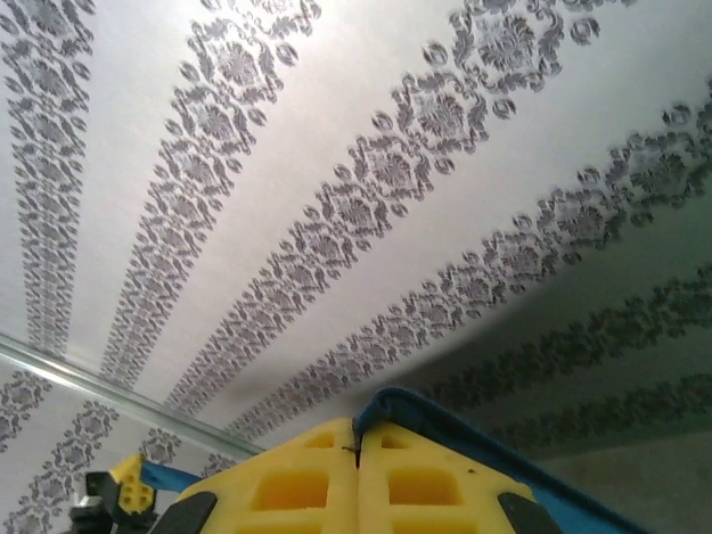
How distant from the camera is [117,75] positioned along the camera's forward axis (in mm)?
344

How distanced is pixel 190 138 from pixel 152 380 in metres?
0.614

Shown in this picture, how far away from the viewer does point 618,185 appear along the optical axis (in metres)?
0.307

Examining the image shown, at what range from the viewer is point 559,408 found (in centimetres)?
54.8

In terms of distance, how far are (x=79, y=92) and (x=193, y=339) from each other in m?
0.387

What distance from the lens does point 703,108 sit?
10.13 inches

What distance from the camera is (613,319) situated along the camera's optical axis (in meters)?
0.408

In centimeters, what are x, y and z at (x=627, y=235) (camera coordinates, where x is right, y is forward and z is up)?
(20.5, 33.5, 2.4)

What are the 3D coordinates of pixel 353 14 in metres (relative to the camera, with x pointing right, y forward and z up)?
(-0.001, 0.268, 0.151)

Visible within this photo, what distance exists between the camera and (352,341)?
1.813ft

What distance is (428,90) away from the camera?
0.292 meters

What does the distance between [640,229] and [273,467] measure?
0.348 meters

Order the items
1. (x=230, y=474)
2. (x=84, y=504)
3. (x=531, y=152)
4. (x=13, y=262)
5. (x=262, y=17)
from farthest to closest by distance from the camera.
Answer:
1. (x=13, y=262)
2. (x=84, y=504)
3. (x=531, y=152)
4. (x=262, y=17)
5. (x=230, y=474)

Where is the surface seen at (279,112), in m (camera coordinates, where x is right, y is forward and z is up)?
(-0.056, 0.332, 0.115)

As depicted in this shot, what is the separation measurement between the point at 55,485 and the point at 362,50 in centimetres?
91.1

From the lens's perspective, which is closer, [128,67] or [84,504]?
[128,67]

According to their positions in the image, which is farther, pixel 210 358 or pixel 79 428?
pixel 79 428

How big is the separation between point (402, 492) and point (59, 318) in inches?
32.21

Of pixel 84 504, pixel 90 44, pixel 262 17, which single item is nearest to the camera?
pixel 262 17

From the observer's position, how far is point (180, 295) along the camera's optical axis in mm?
573

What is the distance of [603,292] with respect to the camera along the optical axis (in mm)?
386

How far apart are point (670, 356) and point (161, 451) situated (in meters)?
0.892
